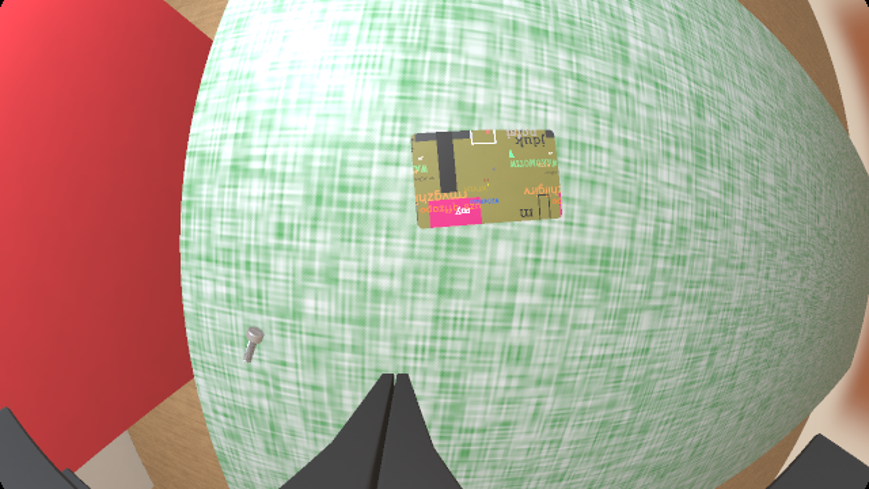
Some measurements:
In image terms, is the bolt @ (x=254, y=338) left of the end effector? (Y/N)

Y

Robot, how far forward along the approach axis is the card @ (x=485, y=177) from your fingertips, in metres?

0.077 m

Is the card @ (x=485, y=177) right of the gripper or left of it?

right

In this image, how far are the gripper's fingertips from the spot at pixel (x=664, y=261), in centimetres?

20.1 cm

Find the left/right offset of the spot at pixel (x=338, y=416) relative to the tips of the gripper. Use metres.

left by 0.049 m

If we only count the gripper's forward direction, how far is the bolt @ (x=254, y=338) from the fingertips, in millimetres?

63 mm

